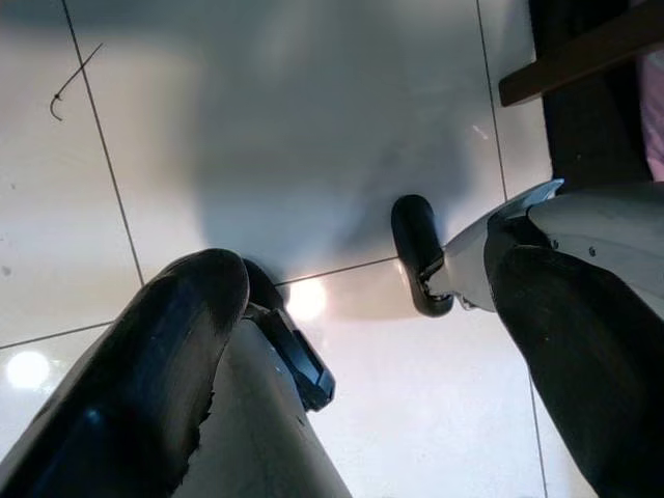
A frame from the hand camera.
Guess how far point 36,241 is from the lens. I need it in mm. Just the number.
536
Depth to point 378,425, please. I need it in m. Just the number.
0.671
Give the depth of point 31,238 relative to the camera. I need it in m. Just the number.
0.535
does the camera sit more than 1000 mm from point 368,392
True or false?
false
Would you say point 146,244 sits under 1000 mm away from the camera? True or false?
true
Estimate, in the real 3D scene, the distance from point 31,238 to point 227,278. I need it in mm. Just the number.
580
